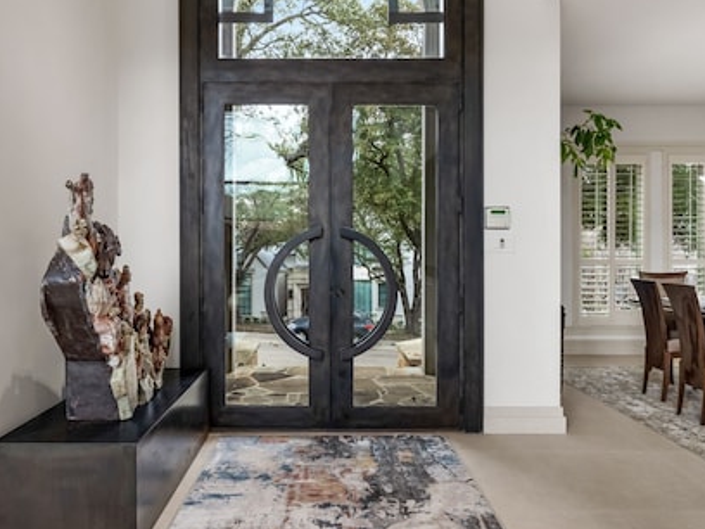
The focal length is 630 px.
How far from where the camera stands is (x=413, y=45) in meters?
4.04

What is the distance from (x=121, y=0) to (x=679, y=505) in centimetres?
414

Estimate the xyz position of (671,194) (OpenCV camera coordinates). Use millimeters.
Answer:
(3639, -804, 7390)

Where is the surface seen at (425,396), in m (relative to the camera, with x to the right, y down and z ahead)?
(0.47, 0.84, 4.09)

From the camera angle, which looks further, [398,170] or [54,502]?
[398,170]

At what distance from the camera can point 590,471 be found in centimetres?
337

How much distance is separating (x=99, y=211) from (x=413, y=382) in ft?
7.20

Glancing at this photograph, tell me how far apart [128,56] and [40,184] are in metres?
1.46

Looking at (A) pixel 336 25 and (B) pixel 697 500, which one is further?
(A) pixel 336 25

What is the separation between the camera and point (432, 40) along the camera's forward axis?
403 cm

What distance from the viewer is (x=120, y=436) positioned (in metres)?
2.45

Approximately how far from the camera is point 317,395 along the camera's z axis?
13.3 ft

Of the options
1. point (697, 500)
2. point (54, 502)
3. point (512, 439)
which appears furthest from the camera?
point (512, 439)

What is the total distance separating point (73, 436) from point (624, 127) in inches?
270

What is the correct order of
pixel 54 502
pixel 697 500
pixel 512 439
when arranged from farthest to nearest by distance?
1. pixel 512 439
2. pixel 697 500
3. pixel 54 502

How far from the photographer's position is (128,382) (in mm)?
2753

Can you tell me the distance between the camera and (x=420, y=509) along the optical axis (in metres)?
2.80

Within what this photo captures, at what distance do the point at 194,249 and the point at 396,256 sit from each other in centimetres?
129

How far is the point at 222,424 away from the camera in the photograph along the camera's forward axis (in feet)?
13.2

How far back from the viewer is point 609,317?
7.38 meters

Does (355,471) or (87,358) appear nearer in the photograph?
(87,358)

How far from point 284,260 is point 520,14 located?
2.14 m

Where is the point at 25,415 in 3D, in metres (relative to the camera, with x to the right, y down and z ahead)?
(-1.41, 0.65, 2.70)
